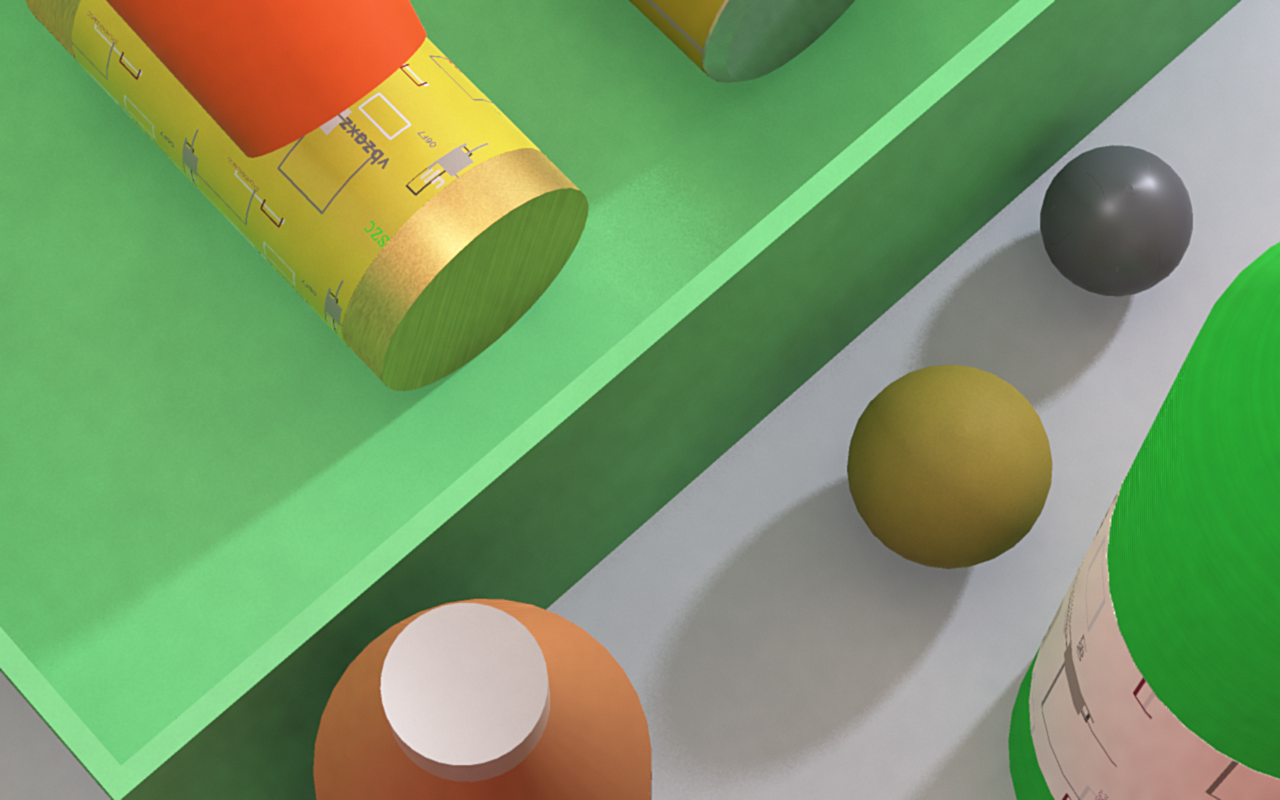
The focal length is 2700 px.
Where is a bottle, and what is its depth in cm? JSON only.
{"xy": [484, 713], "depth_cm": 48.2}
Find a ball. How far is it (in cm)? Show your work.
Position in the image: (949, 466)
Edges: (853, 434), (1046, 498)
Span in pixels = √((1046 - 853)² + (498 - 434)²) = 203 px
Actual span ≈ 5.0 cm
Distance = focal length · actual span / span in pixels = 2700 · 5.0 / 203 = 66.5 cm
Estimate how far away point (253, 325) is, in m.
0.720
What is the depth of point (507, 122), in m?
0.683
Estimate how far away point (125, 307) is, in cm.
72.2
